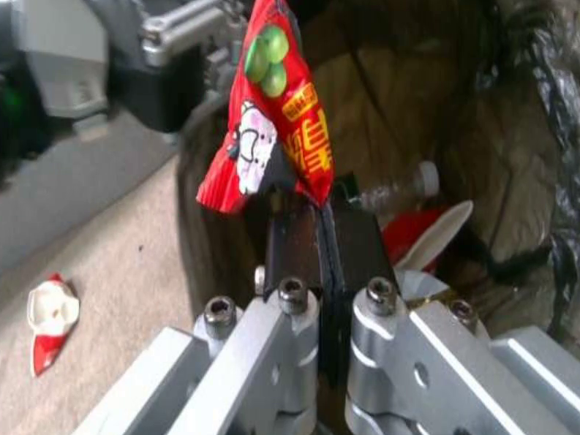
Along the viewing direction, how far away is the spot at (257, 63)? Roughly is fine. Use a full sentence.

The spot at (257, 63) sits 12 centimeters from the camera.

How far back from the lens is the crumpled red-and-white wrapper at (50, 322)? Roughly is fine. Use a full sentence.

The crumpled red-and-white wrapper at (50, 322) sits 77 centimeters from the camera.

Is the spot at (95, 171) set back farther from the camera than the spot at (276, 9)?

Yes.

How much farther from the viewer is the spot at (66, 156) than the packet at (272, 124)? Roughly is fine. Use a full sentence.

From the viewpoint, the spot at (66, 156) is farther than the packet at (272, 124) by approximately 65 centimeters.

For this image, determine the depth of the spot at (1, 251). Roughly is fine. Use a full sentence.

Measured from the camera, the spot at (1, 251) is 88 centimeters away.

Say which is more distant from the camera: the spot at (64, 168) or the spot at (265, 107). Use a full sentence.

Of the spot at (64, 168) and the spot at (265, 107), the one farther from the camera is the spot at (64, 168).

